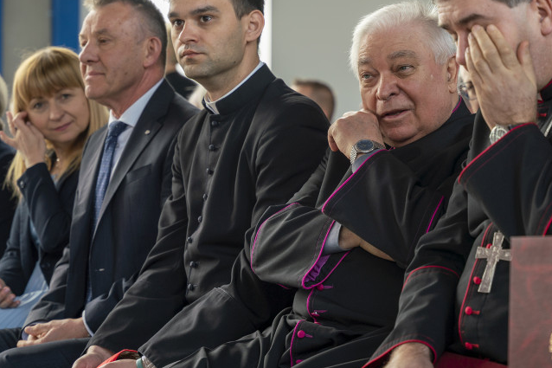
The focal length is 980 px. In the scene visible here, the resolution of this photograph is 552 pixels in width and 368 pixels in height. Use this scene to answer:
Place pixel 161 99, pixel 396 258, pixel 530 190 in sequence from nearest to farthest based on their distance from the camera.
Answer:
pixel 530 190 → pixel 396 258 → pixel 161 99

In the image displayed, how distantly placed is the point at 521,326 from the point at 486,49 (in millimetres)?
707

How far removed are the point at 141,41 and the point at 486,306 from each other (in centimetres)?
221

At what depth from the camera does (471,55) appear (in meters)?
2.08

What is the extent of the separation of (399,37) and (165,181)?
118 cm

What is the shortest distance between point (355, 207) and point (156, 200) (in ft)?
4.26

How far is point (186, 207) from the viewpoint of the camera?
132 inches

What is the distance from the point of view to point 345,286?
8.33 ft

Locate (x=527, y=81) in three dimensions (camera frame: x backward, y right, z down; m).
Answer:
(-2.03, 0.52, -0.21)

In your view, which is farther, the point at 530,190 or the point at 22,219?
the point at 22,219

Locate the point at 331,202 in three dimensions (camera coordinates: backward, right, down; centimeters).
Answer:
(-248, 14, 5)

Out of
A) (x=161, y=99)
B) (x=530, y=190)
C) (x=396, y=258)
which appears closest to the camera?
(x=530, y=190)

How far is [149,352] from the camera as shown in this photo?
9.51 ft

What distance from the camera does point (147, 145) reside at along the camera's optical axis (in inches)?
144

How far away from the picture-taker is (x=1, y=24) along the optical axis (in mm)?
7789

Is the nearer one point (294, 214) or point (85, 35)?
point (294, 214)

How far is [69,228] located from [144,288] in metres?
0.78

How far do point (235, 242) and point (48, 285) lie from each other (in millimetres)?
1265

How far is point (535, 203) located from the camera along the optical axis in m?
1.92

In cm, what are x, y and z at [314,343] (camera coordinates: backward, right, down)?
(-252, 10, 41)

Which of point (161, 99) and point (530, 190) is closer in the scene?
point (530, 190)

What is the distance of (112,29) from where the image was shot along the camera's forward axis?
3.87m

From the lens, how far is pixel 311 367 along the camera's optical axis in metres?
2.41
